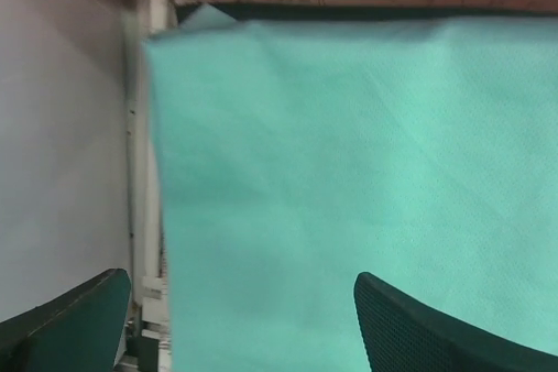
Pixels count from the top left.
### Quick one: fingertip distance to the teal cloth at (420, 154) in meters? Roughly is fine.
0.11 meters

